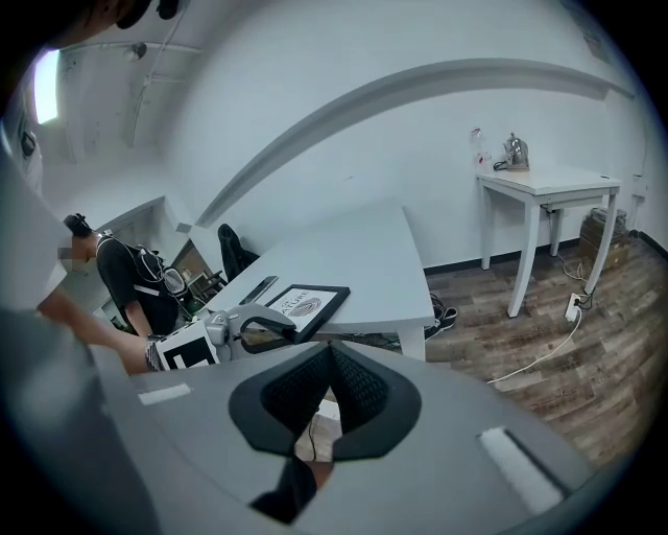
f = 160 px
* **estimated depth of the spot at pixel x=223, y=332:** 161 millimeters
* **the spot at pixel x=450, y=253 to the spot at pixel x=433, y=141 straight line:** 754 millimeters
* **sensor-to-spot at pixel x=462, y=329 distance:** 730 millimeters
* **distance from the spot at pixel x=462, y=329 to the spot at pixel x=474, y=236:** 637 millimeters
* **farther item, the spot at pixel x=449, y=191 vs the spot at pixel x=433, y=141:** The spot at pixel x=449, y=191
* **the spot at pixel x=282, y=336 depth (from camera):** 251 millimeters
* **the spot at pixel x=450, y=253 camera range:** 1002 millimeters
* **the spot at pixel x=474, y=236 depth value:** 882 millimeters
